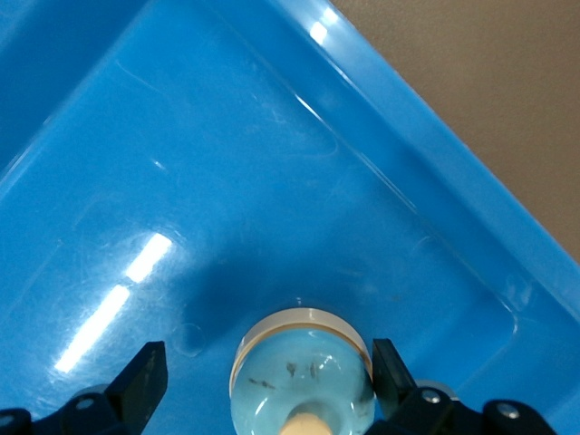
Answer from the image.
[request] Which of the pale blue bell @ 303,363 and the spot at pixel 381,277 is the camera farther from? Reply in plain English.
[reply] In terms of distance to the camera, between the pale blue bell @ 303,363 and the spot at pixel 381,277 the larger belongs to the spot at pixel 381,277.
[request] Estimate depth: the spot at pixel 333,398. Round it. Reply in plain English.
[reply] The depth of the spot at pixel 333,398 is 13 centimetres.
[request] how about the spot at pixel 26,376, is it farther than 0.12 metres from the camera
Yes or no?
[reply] yes
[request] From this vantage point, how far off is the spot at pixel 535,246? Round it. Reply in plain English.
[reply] The distance from the camera to the spot at pixel 535,246 is 13 centimetres.
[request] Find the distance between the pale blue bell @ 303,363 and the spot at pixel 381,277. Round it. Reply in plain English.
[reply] The spot at pixel 381,277 lies at a distance from the pale blue bell @ 303,363 of about 5 centimetres.
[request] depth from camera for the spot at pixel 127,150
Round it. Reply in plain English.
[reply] The spot at pixel 127,150 has a depth from the camera of 15 centimetres.
